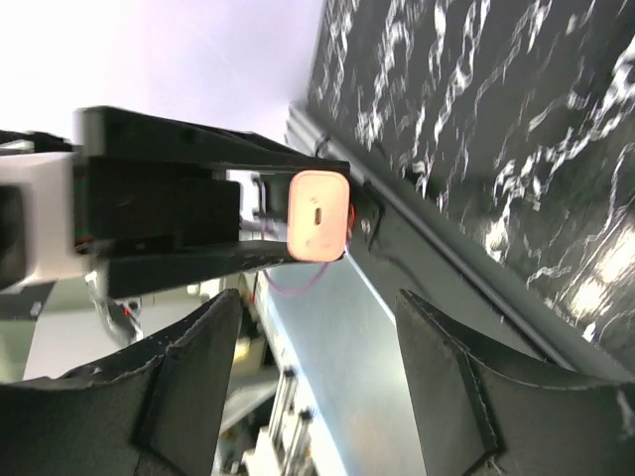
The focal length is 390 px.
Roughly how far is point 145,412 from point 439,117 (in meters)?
0.430

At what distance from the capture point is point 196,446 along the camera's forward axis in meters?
0.096

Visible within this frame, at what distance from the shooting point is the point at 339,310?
66.5cm

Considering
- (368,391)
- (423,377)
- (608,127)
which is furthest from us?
(368,391)

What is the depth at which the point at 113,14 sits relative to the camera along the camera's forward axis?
1.992ft

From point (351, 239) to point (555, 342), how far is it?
0.333 metres

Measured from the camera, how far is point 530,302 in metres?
0.345

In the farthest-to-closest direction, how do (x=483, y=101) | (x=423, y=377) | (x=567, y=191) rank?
(x=483, y=101)
(x=567, y=191)
(x=423, y=377)

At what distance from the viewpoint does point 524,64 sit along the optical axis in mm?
333

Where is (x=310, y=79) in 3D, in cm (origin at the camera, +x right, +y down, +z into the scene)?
(-2.1, -30.5, 72.7)

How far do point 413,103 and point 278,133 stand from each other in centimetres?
43.4

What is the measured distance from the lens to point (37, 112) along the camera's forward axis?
65.0cm

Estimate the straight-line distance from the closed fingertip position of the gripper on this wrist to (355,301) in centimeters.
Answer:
47.3

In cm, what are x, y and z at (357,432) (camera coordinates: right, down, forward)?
(5.9, 31.1, 63.0)

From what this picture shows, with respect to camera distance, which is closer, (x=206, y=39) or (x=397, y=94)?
(x=397, y=94)

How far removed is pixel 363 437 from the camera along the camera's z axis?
0.614 m

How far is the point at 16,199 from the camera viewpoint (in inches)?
6.34

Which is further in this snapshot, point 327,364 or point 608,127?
point 327,364

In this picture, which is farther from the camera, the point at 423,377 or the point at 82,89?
the point at 82,89

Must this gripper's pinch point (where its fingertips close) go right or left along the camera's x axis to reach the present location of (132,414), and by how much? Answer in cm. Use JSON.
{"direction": "left", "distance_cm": 3.0}

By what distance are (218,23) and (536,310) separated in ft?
2.164

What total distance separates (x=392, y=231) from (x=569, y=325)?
242mm

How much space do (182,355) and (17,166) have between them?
0.135m

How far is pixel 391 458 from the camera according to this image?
547 mm

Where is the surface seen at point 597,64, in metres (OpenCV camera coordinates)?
(0.202, -0.130, 0.281)

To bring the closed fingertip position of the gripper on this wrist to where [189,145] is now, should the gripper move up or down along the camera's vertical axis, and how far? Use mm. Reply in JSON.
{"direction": "up", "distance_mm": 66}

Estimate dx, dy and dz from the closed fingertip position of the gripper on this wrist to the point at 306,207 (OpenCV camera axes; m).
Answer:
(-0.005, -0.035, 0.032)
